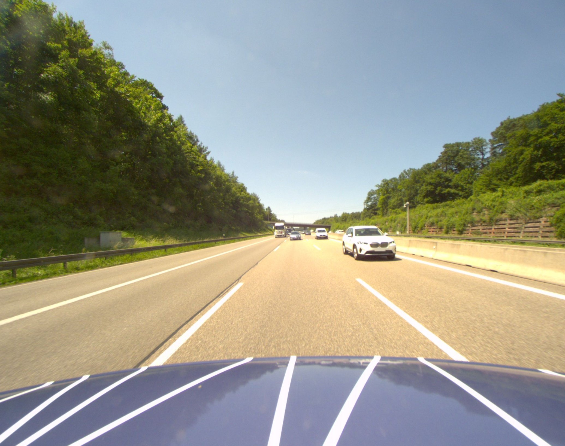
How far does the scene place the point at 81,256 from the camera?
43.6 ft

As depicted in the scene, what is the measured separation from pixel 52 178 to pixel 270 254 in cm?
1759

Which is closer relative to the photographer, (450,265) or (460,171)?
(450,265)

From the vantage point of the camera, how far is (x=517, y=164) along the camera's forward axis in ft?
170

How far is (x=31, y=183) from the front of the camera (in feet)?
63.0

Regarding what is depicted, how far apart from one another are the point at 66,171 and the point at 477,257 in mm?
27101

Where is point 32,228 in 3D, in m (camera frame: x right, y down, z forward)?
(-14.00, 0.37, 14.63)

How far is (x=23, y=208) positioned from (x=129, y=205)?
1111 centimetres

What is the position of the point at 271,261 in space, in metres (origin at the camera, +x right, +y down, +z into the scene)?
(-0.55, 2.11, 13.52)

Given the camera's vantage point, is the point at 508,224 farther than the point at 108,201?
Yes

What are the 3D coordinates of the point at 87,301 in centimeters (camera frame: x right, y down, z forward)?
(-504, 205, 663)

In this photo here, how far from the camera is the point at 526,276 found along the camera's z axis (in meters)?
6.53

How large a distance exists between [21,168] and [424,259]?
2705 cm

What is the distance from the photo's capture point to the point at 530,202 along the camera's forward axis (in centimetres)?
3036

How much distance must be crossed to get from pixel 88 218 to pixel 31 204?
10.3 ft

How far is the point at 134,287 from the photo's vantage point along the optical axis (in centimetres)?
805

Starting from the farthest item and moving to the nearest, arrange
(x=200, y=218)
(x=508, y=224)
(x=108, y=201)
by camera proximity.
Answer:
(x=200, y=218), (x=508, y=224), (x=108, y=201)

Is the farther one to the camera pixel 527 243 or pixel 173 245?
pixel 527 243

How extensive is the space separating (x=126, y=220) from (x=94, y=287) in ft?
53.7

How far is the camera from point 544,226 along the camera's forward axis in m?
28.1

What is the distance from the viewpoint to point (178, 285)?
26.9 ft

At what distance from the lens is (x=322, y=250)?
19.4 metres

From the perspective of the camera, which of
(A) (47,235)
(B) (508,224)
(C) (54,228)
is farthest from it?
(B) (508,224)
